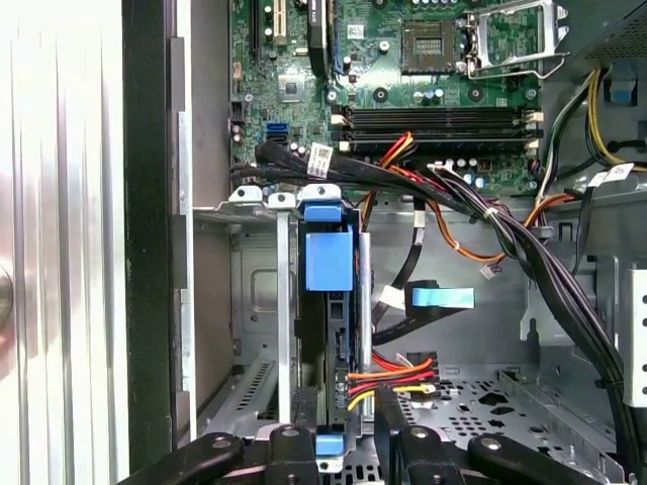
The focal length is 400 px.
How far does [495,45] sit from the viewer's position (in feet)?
1.019

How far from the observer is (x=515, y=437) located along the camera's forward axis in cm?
23.1

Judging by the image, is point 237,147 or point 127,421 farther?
point 237,147

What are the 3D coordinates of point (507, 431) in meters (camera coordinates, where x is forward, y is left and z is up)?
(0.237, -0.111, -0.111)

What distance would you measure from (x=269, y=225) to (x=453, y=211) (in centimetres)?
15.2

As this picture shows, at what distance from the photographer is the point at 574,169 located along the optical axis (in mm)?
317

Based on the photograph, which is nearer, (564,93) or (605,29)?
(605,29)

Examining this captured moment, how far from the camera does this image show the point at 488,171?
31.2 cm

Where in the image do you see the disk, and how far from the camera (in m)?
[330,258], 0.180 m

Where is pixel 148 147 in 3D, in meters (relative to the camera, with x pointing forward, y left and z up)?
(0.165, 0.072, 0.041)

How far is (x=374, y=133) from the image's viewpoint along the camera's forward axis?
1.018 feet

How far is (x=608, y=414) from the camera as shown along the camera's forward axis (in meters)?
0.237

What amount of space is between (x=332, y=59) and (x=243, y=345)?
234 millimetres

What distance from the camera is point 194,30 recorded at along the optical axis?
0.801 feet

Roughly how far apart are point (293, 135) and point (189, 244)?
17.3cm

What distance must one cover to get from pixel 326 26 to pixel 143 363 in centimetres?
21.8

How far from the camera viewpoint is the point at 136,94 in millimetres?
165
